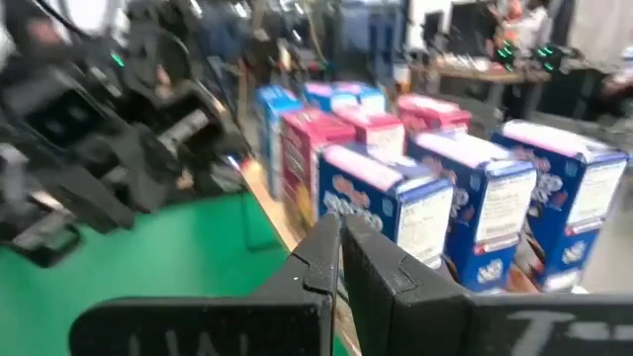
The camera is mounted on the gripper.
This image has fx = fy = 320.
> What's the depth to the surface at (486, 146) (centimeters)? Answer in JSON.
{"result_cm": 22.7}
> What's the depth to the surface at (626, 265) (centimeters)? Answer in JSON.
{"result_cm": 175.9}
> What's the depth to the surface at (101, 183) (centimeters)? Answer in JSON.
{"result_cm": 21.6}
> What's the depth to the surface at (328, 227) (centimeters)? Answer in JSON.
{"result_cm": 9.1}
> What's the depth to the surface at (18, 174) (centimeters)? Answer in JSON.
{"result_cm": 22.0}
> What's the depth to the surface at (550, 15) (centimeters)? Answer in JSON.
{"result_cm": 299.1}
